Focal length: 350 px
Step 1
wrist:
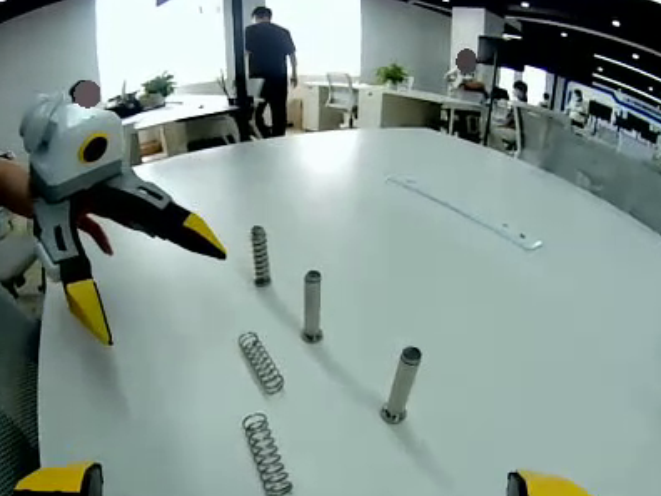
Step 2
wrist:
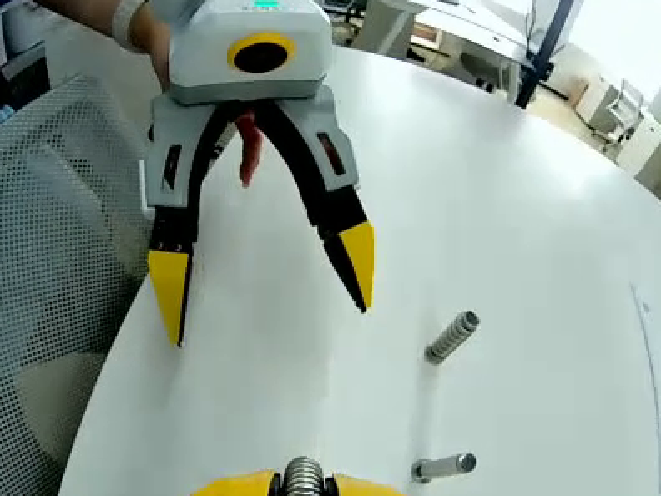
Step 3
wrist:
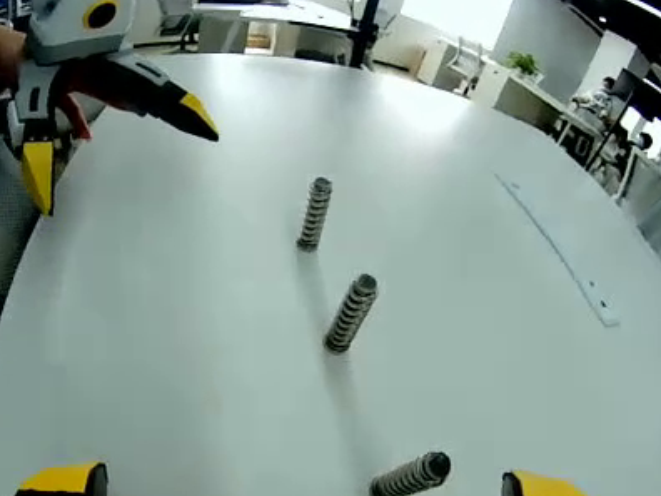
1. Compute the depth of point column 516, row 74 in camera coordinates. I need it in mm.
3276 millimeters
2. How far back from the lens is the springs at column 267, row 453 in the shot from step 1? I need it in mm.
178 millimeters
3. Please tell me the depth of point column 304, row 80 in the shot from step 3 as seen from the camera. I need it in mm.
617 millimeters
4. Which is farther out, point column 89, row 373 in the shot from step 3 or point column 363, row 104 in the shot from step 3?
point column 363, row 104 in the shot from step 3
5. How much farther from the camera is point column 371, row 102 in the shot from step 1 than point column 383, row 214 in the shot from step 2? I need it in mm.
3375 millimeters
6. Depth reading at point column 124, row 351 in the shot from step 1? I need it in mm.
246 millimeters
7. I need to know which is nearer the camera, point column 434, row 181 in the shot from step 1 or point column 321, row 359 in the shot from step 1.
point column 321, row 359 in the shot from step 1
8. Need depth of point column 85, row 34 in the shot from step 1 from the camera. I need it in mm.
2959 millimeters
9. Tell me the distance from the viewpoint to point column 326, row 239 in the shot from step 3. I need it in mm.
289 millimeters
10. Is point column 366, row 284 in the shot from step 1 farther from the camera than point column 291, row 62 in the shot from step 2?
yes
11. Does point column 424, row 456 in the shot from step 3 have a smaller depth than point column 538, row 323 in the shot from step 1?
yes
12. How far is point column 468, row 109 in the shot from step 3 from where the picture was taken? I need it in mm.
823 millimeters
